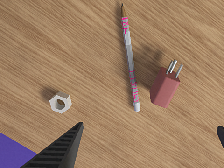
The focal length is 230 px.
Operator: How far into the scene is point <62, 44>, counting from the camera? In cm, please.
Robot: That's 30.2 cm.
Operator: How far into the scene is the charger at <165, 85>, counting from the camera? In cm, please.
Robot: That's 26.9 cm.
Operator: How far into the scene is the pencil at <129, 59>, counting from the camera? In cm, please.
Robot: That's 29.2 cm.
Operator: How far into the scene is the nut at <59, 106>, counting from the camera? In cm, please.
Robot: That's 33.2 cm.
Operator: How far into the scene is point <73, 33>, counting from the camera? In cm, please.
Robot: That's 29.5 cm.
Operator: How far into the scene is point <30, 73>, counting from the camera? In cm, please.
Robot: That's 32.4 cm.
